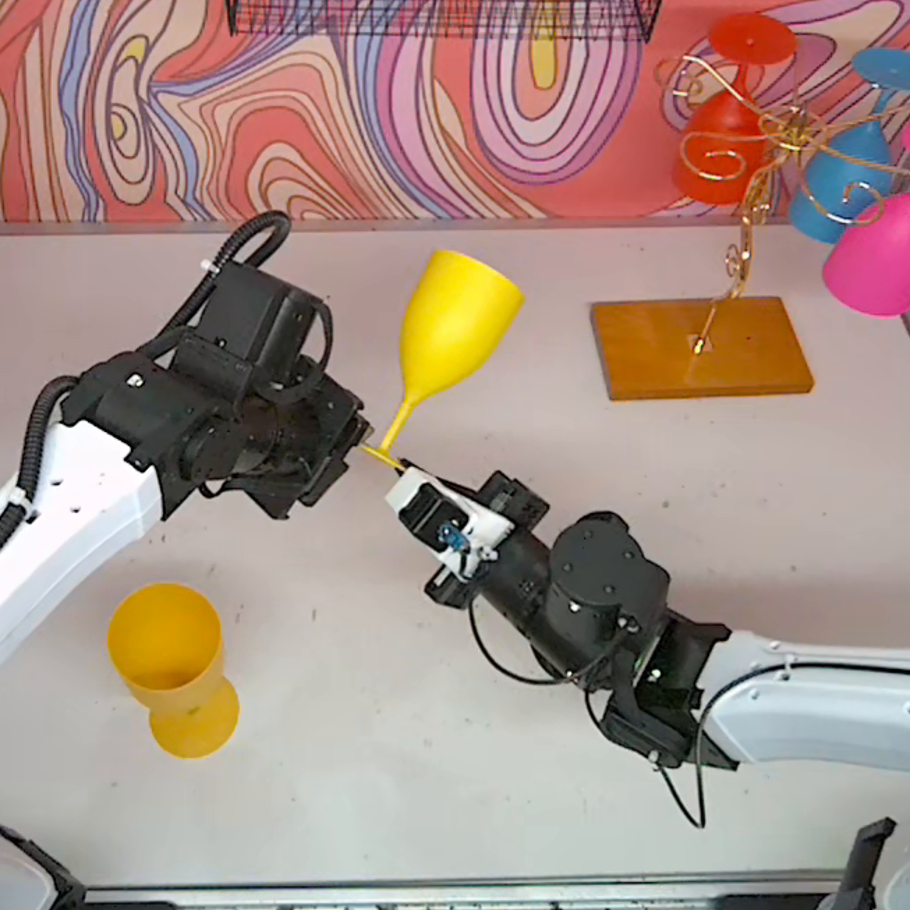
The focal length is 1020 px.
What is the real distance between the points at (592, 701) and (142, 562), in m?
0.464
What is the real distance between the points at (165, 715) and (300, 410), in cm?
34.8
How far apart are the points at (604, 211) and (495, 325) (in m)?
0.536
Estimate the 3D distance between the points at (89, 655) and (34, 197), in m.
0.676
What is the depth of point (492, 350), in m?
0.803
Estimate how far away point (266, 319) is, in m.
0.598
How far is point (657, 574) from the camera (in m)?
0.611
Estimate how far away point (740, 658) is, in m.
0.609
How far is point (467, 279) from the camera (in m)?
0.787
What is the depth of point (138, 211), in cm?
126.4
